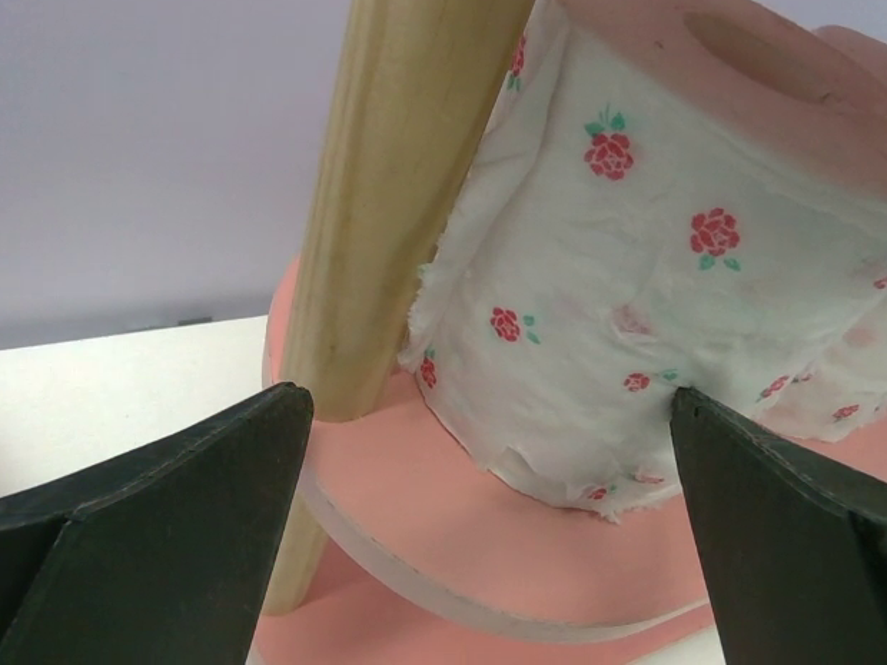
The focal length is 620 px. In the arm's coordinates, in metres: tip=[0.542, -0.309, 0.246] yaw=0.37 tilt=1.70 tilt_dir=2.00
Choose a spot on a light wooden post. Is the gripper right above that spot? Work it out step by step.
Light wooden post: at (434, 27)
Going straight down, the gripper lands at: (487, 399)
Error right in the image ≈ -0.036 m
Error up in the image ≈ 0.006 m
Image right, in the arm's axes = (cos(yaw), sin(yaw)) = (cos(0.37), sin(0.37)) = (0.932, 0.362)
Image up, in the arm's axes = (-sin(yaw), cos(yaw)) = (-0.362, 0.932)
Move = error right × image right + error up × image up = -0.036 × (0.932, 0.362) + 0.006 × (-0.362, 0.932) = (-0.036, -0.007) m
Target = tip + move = (0.542, -0.309) + (-0.036, -0.007) = (0.506, -0.316) m
Length of the move = √((-0.036)² + (-0.007)²) = 0.037 m
Lined up (within 0.02 m)? 0.037 ≥ 0.02, so no
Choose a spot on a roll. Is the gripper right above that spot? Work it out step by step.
Roll: at (711, 189)
Going straight down, the gripper lands at: (487, 399)
Error right in the image ≈ 0.014 m
Error up in the image ≈ -0.004 m
Image right, in the arm's axes = (cos(yaw), sin(yaw)) = (cos(0.37), sin(0.37)) = (0.932, 0.362)
Image up, in the arm's axes = (-sin(yaw), cos(yaw)) = (-0.362, 0.932)
Move = error right × image right + error up × image up = 0.014 × (0.932, 0.362) + (-0.004) × (-0.362, 0.932) = (0.014, 0.001) m
Target = tip + move = (0.542, -0.309) + (0.014, 0.001) = (0.556, -0.308) m
Length of the move = √(0.014² + 0.001²) = 0.014 m
Lined up (within 0.02 m)? 0.014 < 0.02, so yes
